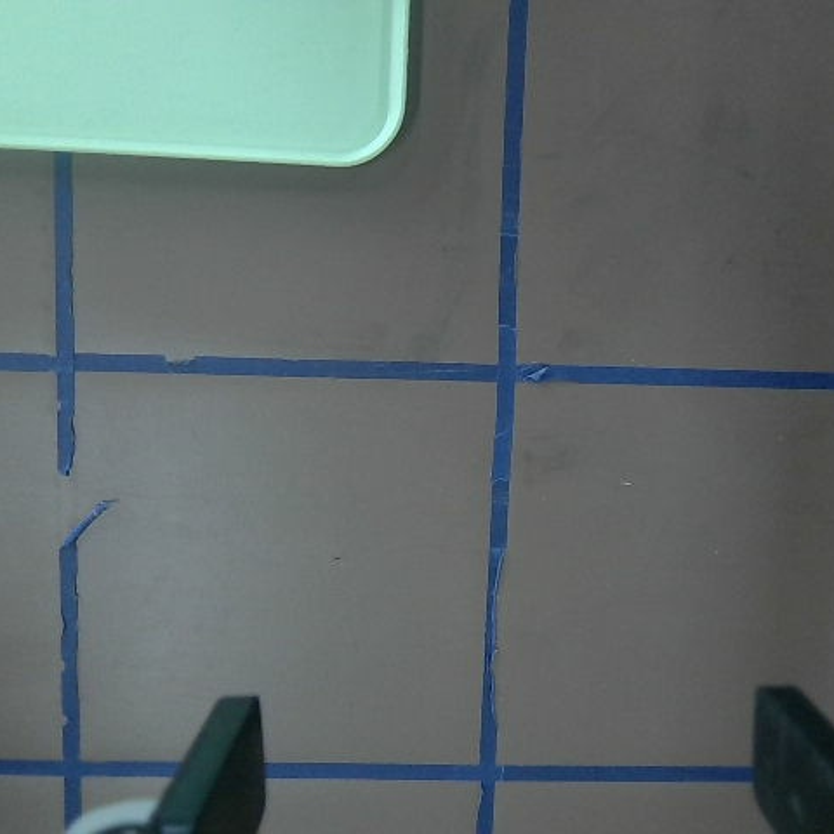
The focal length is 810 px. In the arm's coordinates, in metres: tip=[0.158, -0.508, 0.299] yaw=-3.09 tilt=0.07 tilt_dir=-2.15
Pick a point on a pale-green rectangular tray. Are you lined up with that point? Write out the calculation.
Pale-green rectangular tray: at (214, 79)
Where the gripper would land: (446, 498)
Error right in the image ≈ -0.119 m
Error up in the image ≈ 0.228 m
Image right, in the arm's axes = (cos(yaw), sin(yaw)) = (cos(-3.09), sin(-3.09)) = (-0.999, -0.052)
Image up, in the arm's axes = (-sin(yaw), cos(yaw)) = (0.052, -0.999)
Move = error right × image right + error up × image up = -0.119 × (-0.999, -0.052) + 0.228 × (0.052, -0.999) = (0.131, -0.222) m
Target = tip + move = (0.158, -0.508) + (0.131, -0.222) = (0.289, -0.730) m
Length of the move = √(0.131² + (-0.222)²) = 0.258 m
Lined up (within 0.02 m)? 0.258 ≥ 0.02, so no
